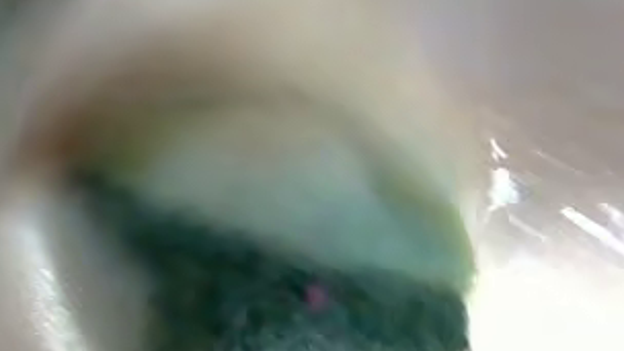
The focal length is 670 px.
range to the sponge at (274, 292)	0.083 meters.
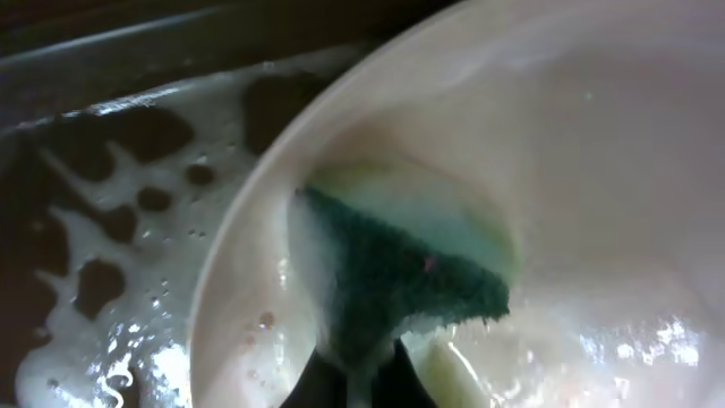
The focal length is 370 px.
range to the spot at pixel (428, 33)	0.070 meters.
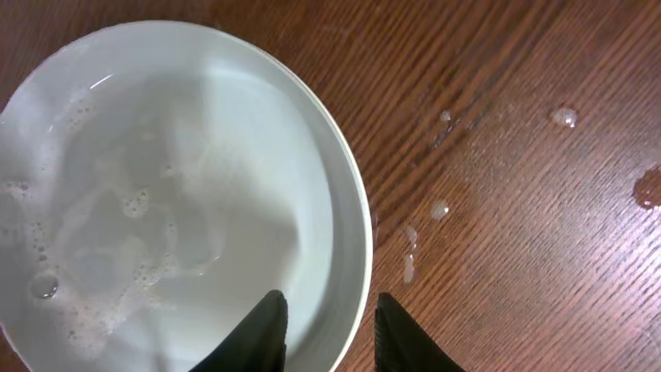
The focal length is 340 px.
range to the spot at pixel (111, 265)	0.166 meters.
